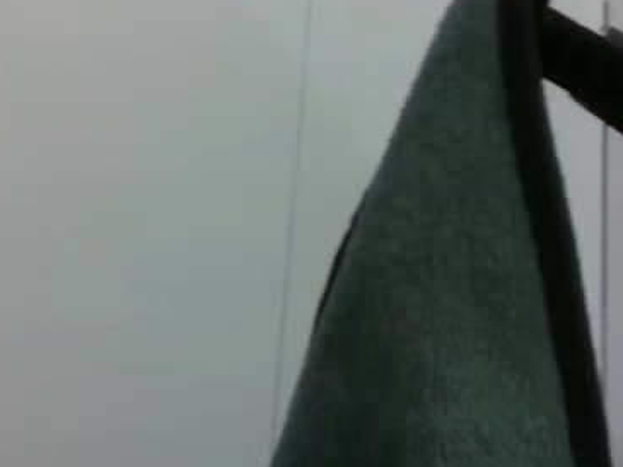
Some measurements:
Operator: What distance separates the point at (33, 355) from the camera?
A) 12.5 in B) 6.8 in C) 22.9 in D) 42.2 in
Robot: C)
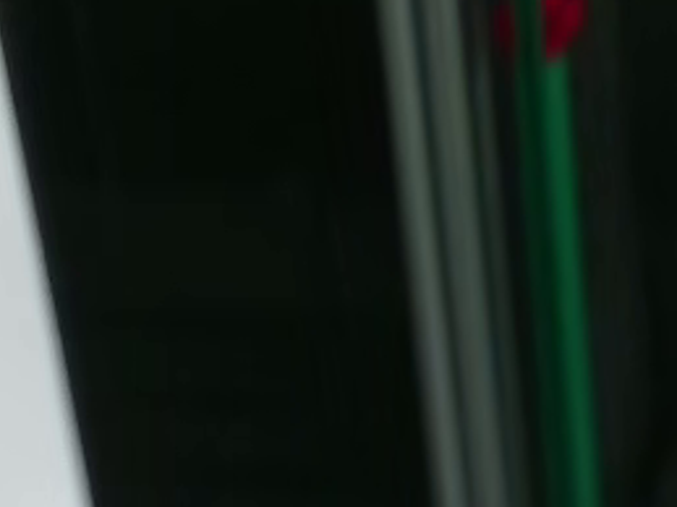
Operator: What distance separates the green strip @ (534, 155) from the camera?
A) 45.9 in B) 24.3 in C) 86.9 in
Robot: C)
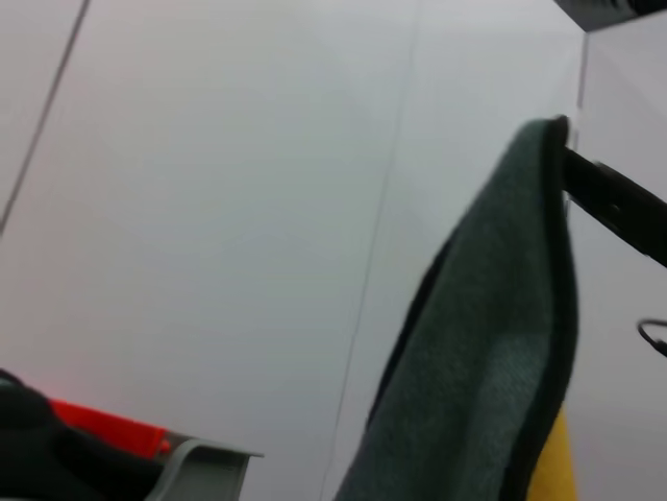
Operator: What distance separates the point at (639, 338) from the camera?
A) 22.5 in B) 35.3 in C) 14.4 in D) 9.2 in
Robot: B)
